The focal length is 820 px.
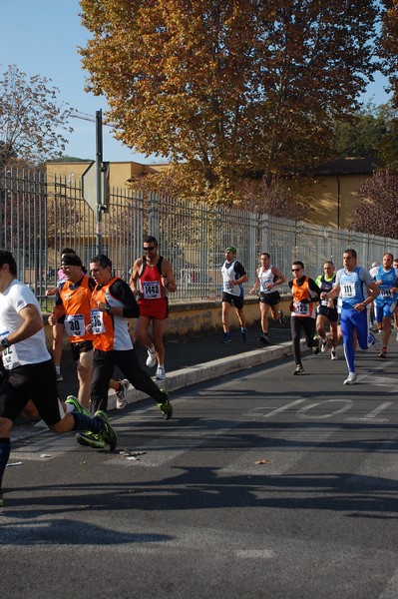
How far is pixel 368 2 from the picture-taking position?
34562mm

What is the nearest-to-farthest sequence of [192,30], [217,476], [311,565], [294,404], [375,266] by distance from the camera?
[311,565], [217,476], [294,404], [375,266], [192,30]

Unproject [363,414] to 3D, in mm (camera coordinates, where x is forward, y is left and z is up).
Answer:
(8844, -1781, -1247)

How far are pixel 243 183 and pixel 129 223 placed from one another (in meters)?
26.5

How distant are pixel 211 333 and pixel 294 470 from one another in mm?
11458

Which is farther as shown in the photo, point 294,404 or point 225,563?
point 294,404

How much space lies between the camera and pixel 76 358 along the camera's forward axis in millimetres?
8180

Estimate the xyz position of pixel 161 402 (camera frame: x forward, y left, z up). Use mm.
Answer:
(8336, 387, -1053)

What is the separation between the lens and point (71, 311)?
8.08 meters

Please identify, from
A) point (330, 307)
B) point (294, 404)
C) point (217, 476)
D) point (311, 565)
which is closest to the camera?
point (311, 565)

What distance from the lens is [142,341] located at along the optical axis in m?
10.9

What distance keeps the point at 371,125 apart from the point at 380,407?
67397 mm

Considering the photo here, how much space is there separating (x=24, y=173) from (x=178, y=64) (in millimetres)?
21346

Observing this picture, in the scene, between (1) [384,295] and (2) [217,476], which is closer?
(2) [217,476]

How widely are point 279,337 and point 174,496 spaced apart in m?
12.1

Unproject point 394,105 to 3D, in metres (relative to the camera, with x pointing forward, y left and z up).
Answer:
(37.53, -8.98, 8.91)

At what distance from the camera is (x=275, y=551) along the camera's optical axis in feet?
14.8

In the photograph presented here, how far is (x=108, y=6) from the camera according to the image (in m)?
33.7

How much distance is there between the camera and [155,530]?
4.88 meters

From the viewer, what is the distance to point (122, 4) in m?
33.3

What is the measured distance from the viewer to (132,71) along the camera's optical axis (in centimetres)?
3356

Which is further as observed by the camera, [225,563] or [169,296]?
[169,296]

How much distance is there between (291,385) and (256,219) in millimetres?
10333
